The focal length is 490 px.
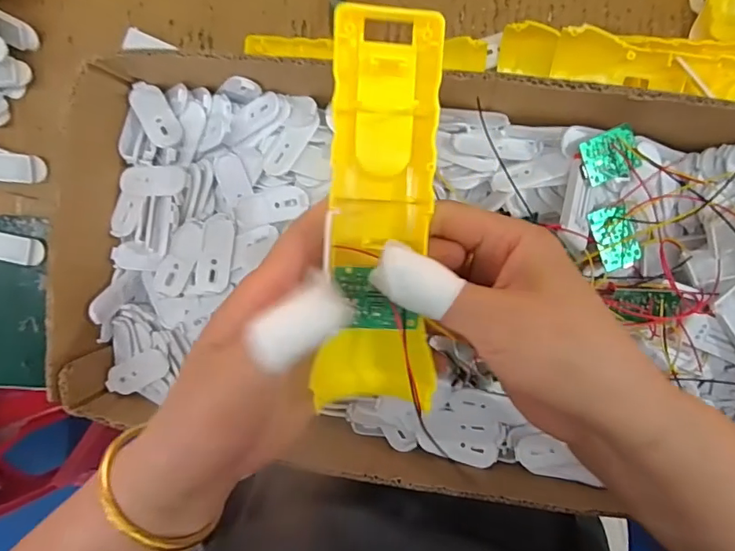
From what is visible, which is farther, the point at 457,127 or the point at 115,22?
the point at 115,22

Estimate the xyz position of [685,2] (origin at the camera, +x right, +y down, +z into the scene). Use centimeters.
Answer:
(21.7, -18.6, 31.5)

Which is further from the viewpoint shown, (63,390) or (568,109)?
(63,390)

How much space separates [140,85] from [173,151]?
49 mm

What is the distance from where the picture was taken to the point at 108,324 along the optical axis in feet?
1.091

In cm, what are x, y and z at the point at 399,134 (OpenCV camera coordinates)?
(1.4, -5.9, 20.5)

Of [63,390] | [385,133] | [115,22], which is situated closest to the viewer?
[385,133]

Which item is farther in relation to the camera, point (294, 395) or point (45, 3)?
point (45, 3)

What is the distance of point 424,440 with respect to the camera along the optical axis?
307 mm

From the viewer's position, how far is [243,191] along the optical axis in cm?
32.1

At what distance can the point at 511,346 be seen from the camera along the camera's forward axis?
17.8 cm

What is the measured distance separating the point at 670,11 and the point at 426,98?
9.62 inches

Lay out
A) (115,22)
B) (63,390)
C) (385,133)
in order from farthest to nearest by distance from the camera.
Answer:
(115,22)
(63,390)
(385,133)

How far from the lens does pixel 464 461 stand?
11.71 inches

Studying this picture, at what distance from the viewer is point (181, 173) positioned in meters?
0.320

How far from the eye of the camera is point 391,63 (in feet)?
0.658

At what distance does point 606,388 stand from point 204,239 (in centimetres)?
25.2

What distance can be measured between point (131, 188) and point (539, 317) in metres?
0.276

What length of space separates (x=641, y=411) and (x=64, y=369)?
12.32 inches

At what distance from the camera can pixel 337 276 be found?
200 mm

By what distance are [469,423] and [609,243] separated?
0.138 meters

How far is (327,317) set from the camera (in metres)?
0.182

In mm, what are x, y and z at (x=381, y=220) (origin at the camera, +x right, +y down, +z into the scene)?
(7, -24, 211)
